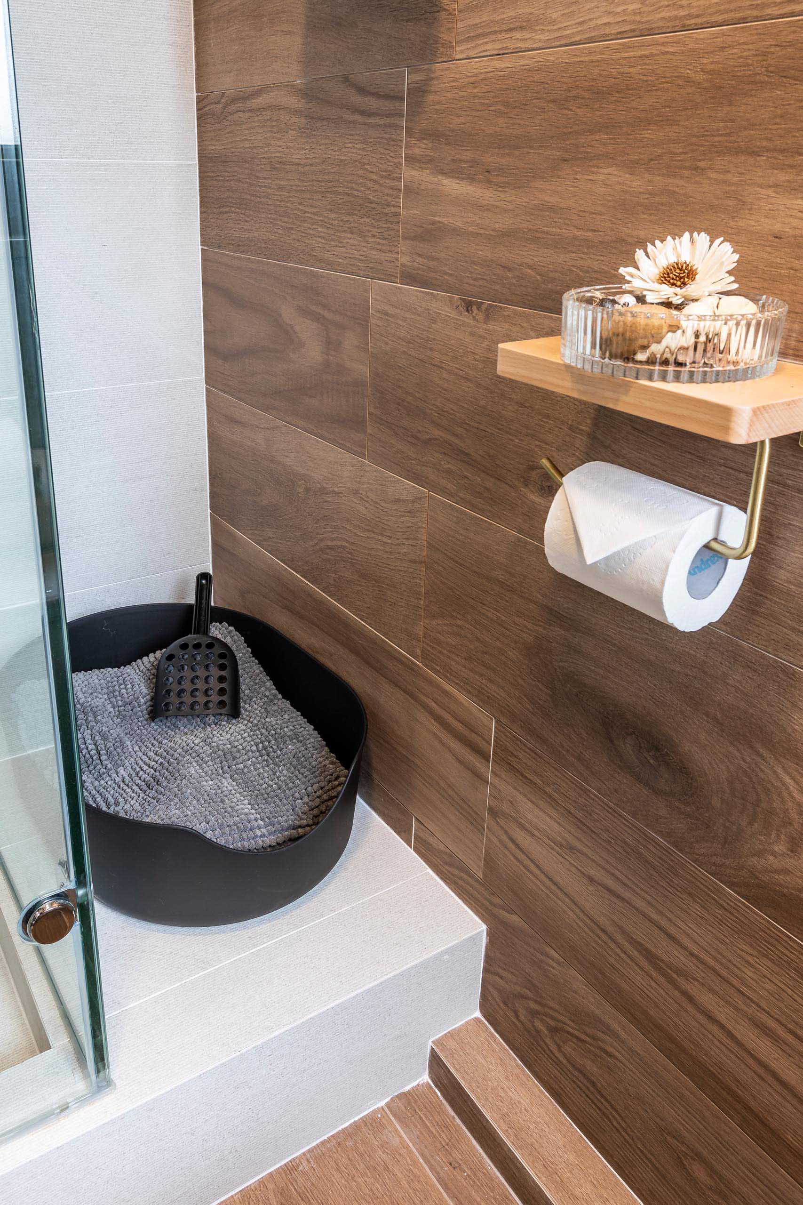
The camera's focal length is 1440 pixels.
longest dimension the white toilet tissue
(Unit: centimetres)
13.6 cm.
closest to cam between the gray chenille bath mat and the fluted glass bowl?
The fluted glass bowl.
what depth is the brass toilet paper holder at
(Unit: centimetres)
93.9 cm.
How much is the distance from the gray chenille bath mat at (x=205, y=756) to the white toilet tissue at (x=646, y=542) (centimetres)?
67.2 cm.
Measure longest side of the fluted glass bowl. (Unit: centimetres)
13.3 cm.
